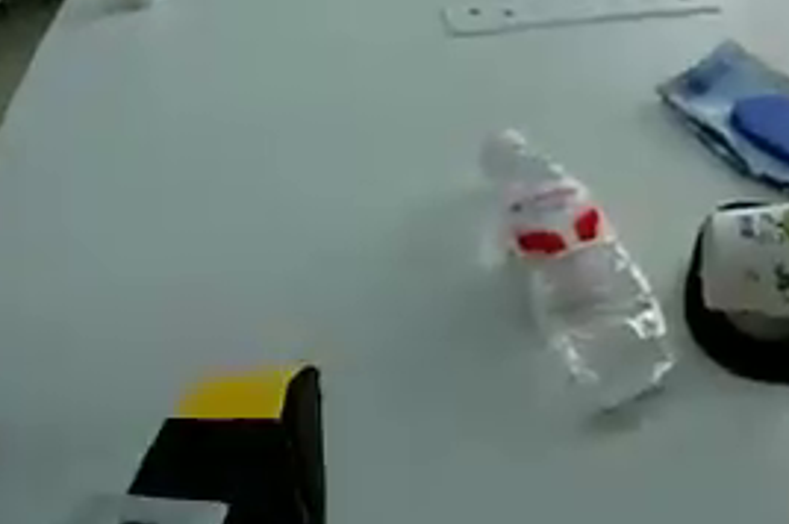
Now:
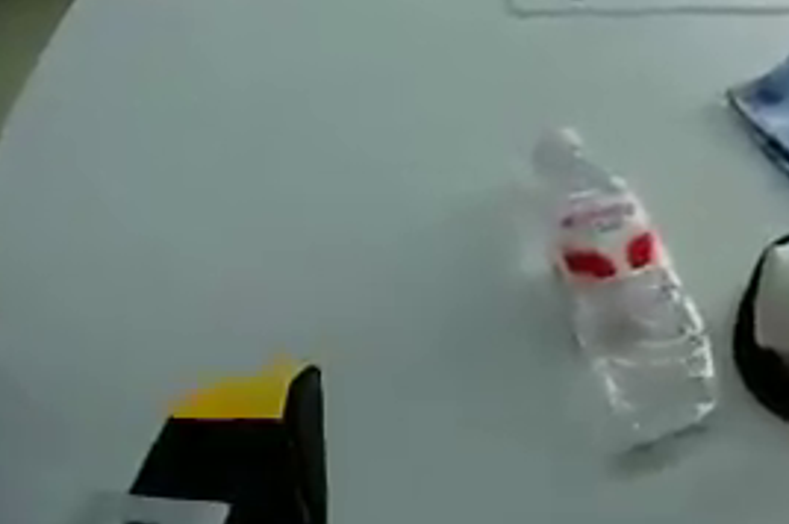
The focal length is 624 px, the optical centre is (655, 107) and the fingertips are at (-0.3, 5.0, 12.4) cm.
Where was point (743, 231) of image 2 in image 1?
[686, 211]
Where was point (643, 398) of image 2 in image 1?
[604, 365]
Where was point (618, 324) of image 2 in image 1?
[573, 298]
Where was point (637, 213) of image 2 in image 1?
[580, 193]
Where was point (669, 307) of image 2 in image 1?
[618, 275]
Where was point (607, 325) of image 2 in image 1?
[563, 300]
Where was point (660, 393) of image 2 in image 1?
[619, 358]
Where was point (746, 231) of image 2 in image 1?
[689, 211]
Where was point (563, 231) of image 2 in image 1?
[513, 216]
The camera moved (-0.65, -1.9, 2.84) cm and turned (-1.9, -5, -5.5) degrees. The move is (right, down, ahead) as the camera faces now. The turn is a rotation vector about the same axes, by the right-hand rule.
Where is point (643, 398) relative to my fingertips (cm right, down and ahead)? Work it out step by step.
In image 1: (604, 365)
Lens distortion: too large to triangulate
Depth ~ 27.2 cm
Right of the camera ~ -0.6 cm
Down from the camera ~ 13.8 cm
Offset = (right, down, depth) - fingertips = (-0.6, 13.8, 27.2) - (-0.3, 5.0, 12.4) = (-0.3, 8.8, 14.8) cm
If I closed now, would that point be between the fingertips? no
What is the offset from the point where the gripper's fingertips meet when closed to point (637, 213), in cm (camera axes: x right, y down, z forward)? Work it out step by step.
In image 1: (580, 193)
Lens distortion: small
Corrected for the turn = (580, 193) rotated by (1.9, 5, 5.5) degrees = (628, 167)
Shift in y = 167 - 213 = -46 px
Pixels from centre = 167 - 107 = 60 px
Depth = (focal length * move down - pixels from centre * move ahead) / shift = (624 * (-1.9) - 60 * 2.84) / (-46) = (-1185.6 - 170.4) / (-46) = -1356 / (-46) = 29.5 cm
Right of the camera = (x - centre x) * depth / focal length = (637 - 655) * 29.5 / 624 = -0.9 cm
Down from the camera = (y - centre y) * depth / focal length = (213 - 107) * 29.5 / 624 = 5.0 cm
Offset = (right, down, depth) - fingertips = (-0.9, 5.0, 29.5) - (-0.3, 5.0, 12.4) = (-0.6, 0.0, 17.1) cm
If I closed now, would that point be between the fingertips? no
